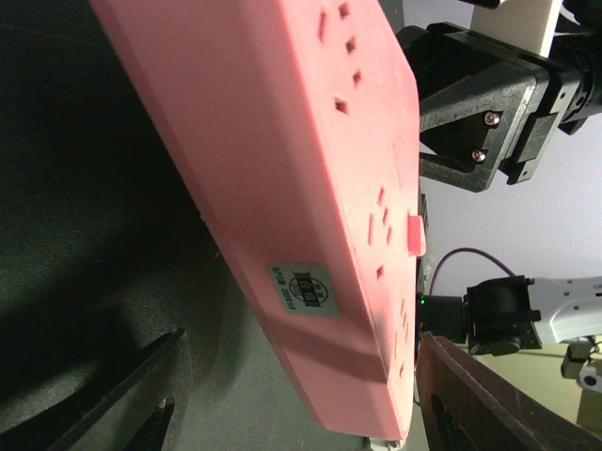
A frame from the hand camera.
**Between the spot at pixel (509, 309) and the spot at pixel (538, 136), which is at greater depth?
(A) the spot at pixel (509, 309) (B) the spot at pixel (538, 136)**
A

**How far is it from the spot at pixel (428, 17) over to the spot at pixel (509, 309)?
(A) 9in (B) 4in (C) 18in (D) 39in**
C

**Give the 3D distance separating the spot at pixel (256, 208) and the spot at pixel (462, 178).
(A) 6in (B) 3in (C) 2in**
A

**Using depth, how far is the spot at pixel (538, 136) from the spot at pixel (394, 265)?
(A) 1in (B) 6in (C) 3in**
B

